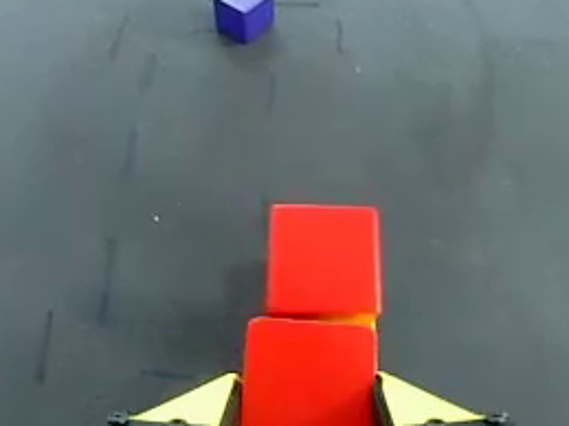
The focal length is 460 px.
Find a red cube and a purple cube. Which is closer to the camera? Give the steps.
Red cube: at (324, 249), depth ≈ 12.5 cm
Purple cube: at (247, 3), depth ≈ 28.7 cm
Compare the depths: 12.5 < 28.7
Closer: red cube
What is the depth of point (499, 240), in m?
0.262
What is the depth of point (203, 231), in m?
0.251
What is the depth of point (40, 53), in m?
0.302
